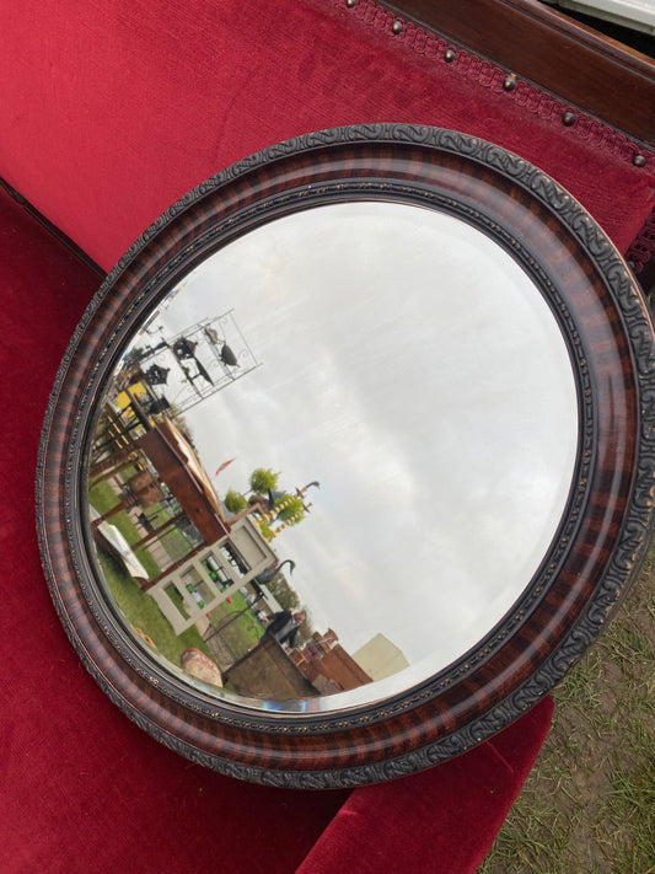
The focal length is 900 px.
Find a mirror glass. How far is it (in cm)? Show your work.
Pixel: (332, 456)
Opposite edges: (170, 670), (494, 242)
Apparent span = sqrt((494 - 170)**2 + (670 - 242)**2) = 537 px
Actual span ~ 52.0 cm
Depth = focal length * actual span / apparent span = 900 * 52.0 / 537 = 87.2 cm
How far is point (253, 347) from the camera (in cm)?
91.6
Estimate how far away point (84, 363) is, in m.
1.063
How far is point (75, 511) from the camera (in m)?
1.043
